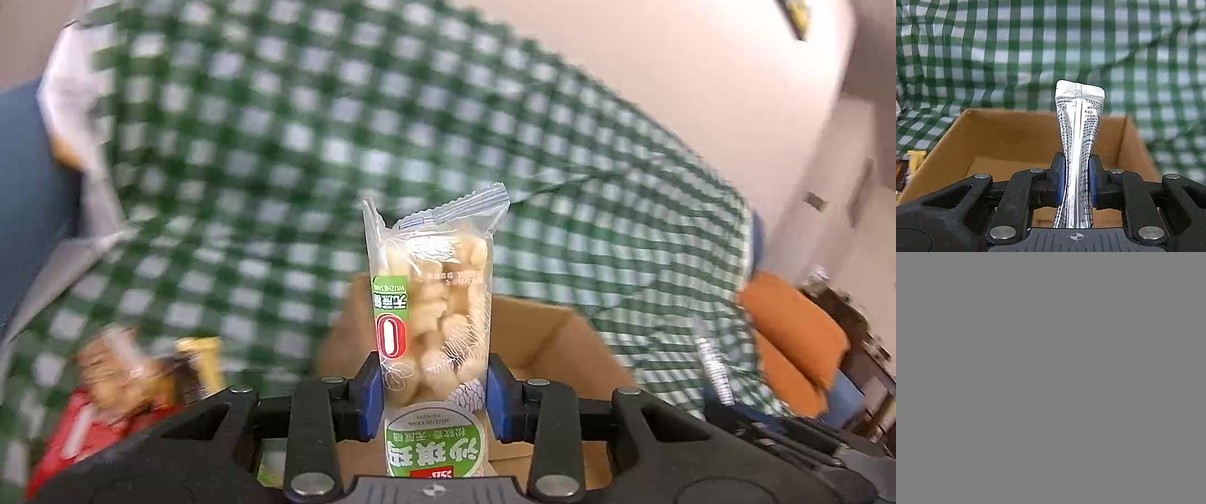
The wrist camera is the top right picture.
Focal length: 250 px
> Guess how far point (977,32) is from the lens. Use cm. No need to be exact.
About 62 cm.
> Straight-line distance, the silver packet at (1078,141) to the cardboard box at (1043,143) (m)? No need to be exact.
About 0.31 m.
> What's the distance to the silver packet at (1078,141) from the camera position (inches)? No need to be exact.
About 5 in.
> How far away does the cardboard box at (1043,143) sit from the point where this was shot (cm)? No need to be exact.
About 43 cm.
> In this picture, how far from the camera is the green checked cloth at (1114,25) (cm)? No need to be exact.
About 59 cm.
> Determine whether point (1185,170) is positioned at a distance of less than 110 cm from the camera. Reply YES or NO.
YES.
